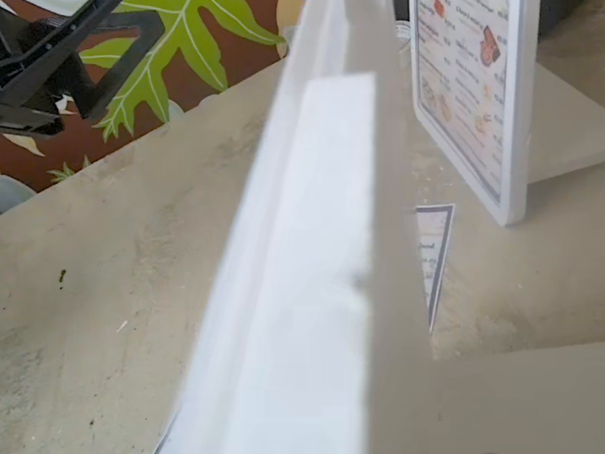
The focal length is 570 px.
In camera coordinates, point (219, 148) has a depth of 57 centimeters.
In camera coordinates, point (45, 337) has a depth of 47 centimeters.
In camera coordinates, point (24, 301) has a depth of 51 centimeters.
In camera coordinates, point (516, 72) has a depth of 27 centimeters.
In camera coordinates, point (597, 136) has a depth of 35 centimeters.
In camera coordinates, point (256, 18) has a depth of 70 centimeters.
